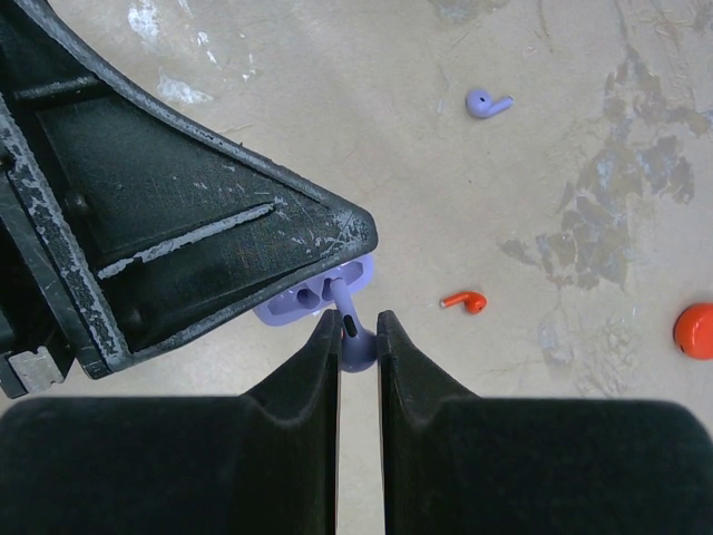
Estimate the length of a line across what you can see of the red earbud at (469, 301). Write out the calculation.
Actual size ≈ 2.9 cm
Edges: (446, 296), (486, 305)
Size in the image = √((486 - 446)² + (305 - 296)²) = 41 px
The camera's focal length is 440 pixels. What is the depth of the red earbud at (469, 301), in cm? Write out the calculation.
Depth = focal length × actual size / size in the image = 440 × 2.9 / 41 = 31.1 cm
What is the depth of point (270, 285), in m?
0.124
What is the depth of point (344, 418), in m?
0.317
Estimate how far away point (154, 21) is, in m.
0.238
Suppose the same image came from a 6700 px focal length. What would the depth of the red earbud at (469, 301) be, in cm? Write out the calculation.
Depth = focal length × actual size / size in the image = 6700 × 2.9 / 41 = 473.9 cm
